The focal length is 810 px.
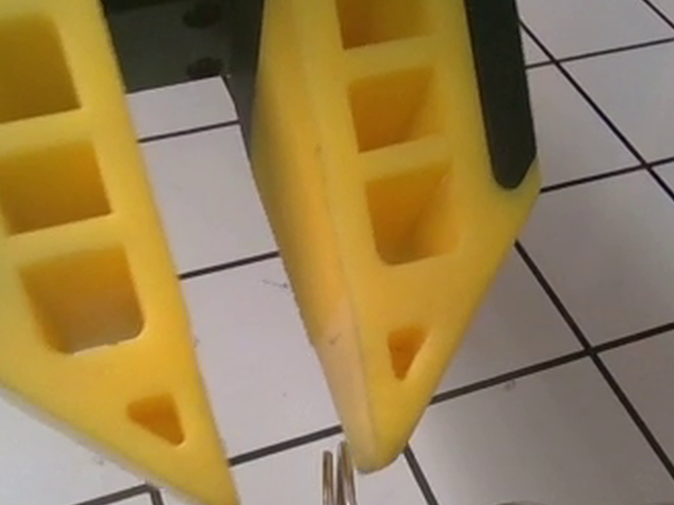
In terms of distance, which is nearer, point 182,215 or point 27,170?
point 27,170

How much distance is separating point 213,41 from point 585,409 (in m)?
0.259

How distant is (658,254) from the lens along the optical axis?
1.335 feet

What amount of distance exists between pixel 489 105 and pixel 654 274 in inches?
13.15

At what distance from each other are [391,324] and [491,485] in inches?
9.59

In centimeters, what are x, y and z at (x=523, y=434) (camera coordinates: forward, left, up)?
(33.1, -7.8, -7.6)

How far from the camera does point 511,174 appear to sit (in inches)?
3.78

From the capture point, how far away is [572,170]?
446 mm

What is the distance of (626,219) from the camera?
0.423 m

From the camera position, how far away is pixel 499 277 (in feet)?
1.279

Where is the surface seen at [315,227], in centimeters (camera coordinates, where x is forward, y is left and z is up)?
(10.1, 0.3, 0.3)

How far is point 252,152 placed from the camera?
5.32 inches

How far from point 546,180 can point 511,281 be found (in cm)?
7.7

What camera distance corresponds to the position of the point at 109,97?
0.084 metres

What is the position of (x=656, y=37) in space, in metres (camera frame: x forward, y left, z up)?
(0.542, -0.209, 0.139)

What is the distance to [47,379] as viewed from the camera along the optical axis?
0.082 m

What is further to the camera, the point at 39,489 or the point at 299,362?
the point at 299,362

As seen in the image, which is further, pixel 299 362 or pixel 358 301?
pixel 299 362

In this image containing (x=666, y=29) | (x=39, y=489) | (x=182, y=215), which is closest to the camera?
(x=39, y=489)

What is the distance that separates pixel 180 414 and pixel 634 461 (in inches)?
11.24

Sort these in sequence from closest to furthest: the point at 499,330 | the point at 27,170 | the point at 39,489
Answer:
the point at 27,170, the point at 39,489, the point at 499,330

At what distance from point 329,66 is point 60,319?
0.137ft

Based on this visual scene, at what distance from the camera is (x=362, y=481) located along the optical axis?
1.019 ft
